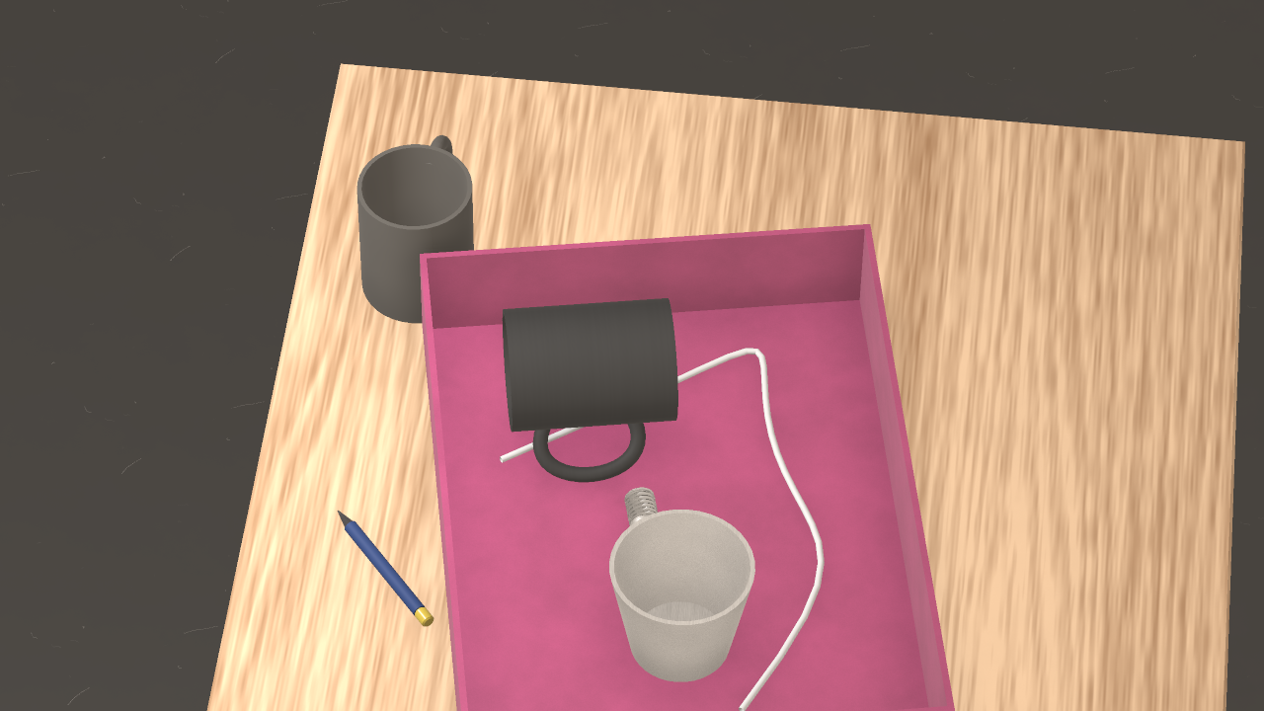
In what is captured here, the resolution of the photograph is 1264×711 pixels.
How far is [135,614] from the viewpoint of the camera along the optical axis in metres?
3.749

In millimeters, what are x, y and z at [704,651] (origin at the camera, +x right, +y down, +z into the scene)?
(45, 185, 2933)

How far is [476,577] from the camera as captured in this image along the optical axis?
3017mm

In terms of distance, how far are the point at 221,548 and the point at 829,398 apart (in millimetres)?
830

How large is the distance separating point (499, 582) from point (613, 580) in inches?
4.78

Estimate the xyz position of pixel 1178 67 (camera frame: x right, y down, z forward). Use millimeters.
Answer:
(483, -254, 4150)

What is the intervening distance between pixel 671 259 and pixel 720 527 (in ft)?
0.801

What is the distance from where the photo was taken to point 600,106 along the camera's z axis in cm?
328.9

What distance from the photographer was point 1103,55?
4.158 meters

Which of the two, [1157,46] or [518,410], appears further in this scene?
[1157,46]

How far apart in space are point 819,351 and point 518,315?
0.226 metres

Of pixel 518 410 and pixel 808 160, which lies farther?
pixel 808 160

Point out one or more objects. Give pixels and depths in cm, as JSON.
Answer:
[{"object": "pen", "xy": [386, 571], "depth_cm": 301.2}, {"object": "cup", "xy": [681, 591], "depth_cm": 299.5}]

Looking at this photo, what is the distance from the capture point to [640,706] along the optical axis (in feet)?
9.684

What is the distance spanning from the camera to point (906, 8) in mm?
4194

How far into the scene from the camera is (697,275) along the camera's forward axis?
3136 millimetres

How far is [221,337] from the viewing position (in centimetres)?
393.7

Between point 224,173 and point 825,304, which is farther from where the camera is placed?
point 224,173
